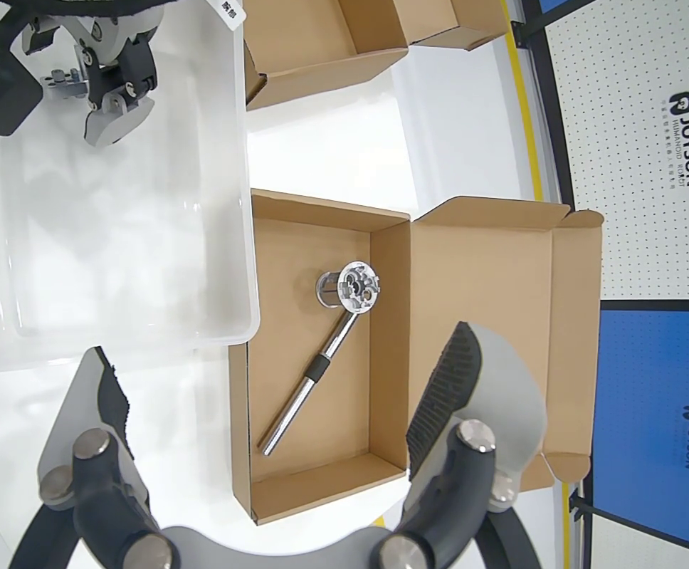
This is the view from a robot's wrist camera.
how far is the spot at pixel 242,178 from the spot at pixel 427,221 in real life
Approx. 23.6 cm
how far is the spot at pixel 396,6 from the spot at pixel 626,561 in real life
Approx. 334.1 cm
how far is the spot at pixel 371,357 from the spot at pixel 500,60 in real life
Approx. 203.2 cm
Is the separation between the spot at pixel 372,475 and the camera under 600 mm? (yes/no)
Yes
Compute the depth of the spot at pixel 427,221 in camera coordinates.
Approx. 42.7 cm
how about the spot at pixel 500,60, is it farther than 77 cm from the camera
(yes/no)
Yes
